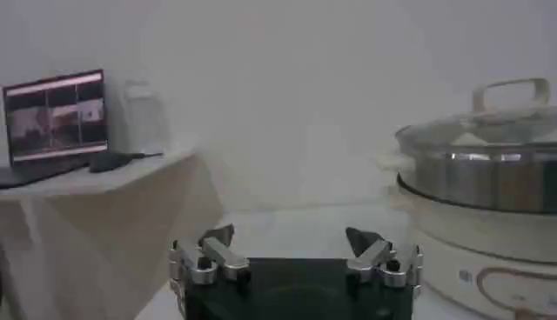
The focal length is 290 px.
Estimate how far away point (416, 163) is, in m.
0.376
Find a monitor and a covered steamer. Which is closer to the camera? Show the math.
Monitor: at (56, 117), depth ≈ 86.2 cm
Covered steamer: at (487, 175), depth ≈ 29.9 cm
Comparison: 29.9 < 86.2
Closer to the camera: covered steamer
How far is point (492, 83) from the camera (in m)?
0.657
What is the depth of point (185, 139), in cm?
84.8
